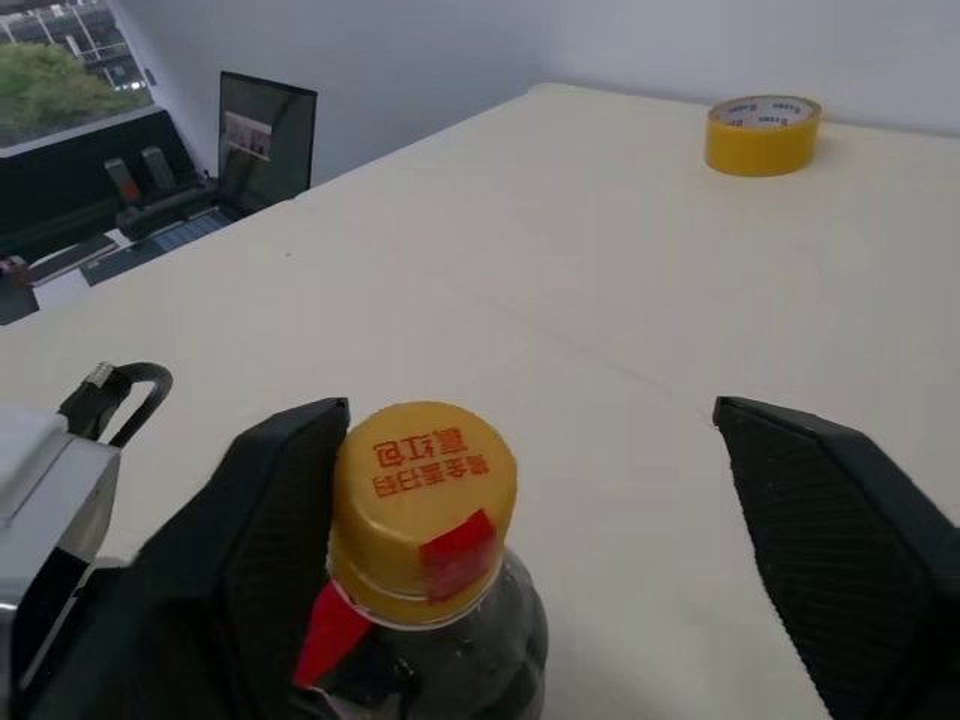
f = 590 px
Could you check which is nearer to the camera, the yellow tape roll at pixel (761, 135) or the yellow cap at pixel (425, 473)?
the yellow cap

What's the minimum gripper opening that fits around the yellow cap at pixel (425, 473)?
approx. 26 millimetres

